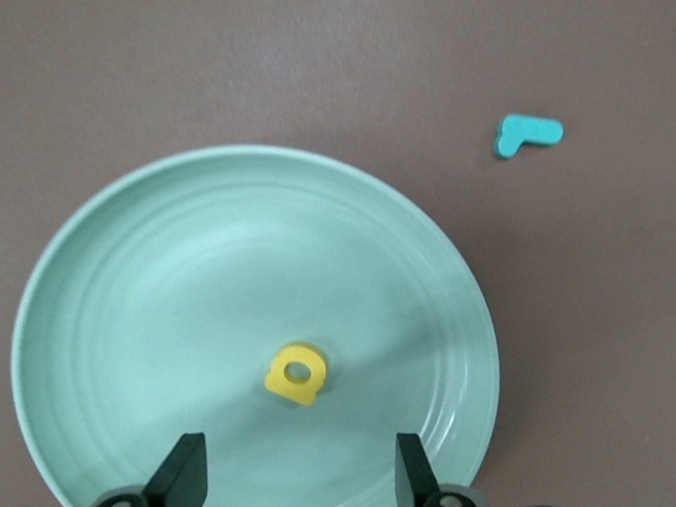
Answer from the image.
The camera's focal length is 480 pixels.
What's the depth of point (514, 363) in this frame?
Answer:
22.2 cm
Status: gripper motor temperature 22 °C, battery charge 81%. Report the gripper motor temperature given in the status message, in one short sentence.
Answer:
The gripper motor temperature is 22 °C.
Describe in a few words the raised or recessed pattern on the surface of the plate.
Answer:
Faint concentric rings
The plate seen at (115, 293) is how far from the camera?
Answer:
20.5 cm
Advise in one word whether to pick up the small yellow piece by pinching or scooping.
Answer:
Pinching
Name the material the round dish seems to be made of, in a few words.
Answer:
Smooth, hard plastic
